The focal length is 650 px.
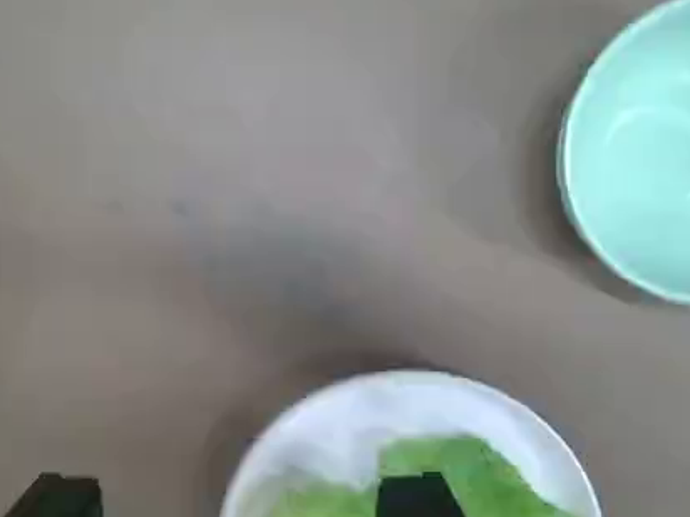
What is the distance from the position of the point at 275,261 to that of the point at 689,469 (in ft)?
0.757

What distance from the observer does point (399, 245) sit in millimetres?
322

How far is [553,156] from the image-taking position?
32.1 cm

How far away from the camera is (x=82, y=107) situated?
0.313 m

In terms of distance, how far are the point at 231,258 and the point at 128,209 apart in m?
0.058

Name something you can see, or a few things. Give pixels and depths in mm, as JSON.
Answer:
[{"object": "lettuce", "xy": [498, 504], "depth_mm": 321}]

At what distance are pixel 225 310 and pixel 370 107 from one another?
122 mm

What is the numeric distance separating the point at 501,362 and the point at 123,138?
8.59 inches

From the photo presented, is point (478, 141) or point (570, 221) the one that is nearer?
point (570, 221)

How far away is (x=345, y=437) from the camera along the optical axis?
0.322m

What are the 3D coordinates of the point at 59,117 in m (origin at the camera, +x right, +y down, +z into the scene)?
(-0.142, -0.070, 0.313)

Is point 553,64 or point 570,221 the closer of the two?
point 570,221

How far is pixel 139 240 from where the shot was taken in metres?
0.319

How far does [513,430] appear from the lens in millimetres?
321

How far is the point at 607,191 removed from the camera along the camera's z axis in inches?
12.25

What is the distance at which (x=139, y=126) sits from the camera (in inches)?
12.39

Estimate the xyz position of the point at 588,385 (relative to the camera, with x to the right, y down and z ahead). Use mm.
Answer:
(120, 63, 330)
